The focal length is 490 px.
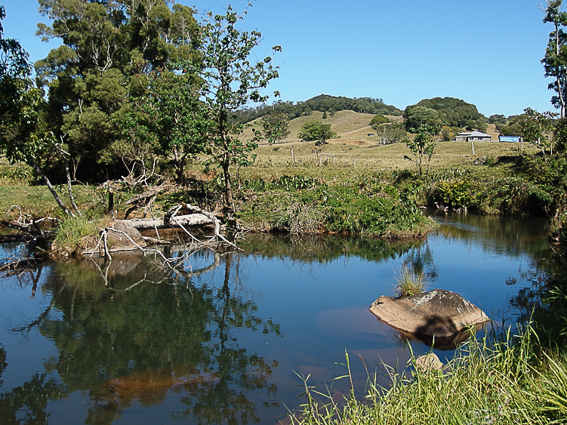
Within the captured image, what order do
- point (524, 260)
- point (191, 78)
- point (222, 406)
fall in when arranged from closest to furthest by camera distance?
point (222, 406) → point (524, 260) → point (191, 78)

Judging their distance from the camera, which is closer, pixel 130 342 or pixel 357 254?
pixel 130 342

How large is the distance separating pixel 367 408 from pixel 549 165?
24.4 meters

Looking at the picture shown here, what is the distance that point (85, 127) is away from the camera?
2630cm

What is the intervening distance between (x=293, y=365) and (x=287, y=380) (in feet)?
1.85

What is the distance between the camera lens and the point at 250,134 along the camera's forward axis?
68247 millimetres

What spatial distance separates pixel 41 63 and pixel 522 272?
27928 mm

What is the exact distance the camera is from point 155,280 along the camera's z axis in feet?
44.1

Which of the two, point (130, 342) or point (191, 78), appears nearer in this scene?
point (130, 342)

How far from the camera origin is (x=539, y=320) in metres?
7.39

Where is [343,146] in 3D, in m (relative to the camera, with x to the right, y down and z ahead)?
(8.08, -9.00, 65.85)

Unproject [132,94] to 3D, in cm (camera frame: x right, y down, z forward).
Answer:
(-815, -636, 2638)

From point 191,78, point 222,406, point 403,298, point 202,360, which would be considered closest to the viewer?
point 222,406

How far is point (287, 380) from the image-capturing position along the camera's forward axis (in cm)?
778

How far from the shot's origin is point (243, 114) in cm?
2019

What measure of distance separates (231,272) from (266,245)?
3.52 m

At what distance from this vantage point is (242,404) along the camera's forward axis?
7070 mm

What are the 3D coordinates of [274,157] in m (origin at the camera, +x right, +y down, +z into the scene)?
(-0.92, -5.59, 49.42)

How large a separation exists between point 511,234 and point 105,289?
1602cm

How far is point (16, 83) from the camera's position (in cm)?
1320

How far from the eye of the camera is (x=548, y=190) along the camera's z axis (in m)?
22.7

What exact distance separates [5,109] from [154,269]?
19.5ft
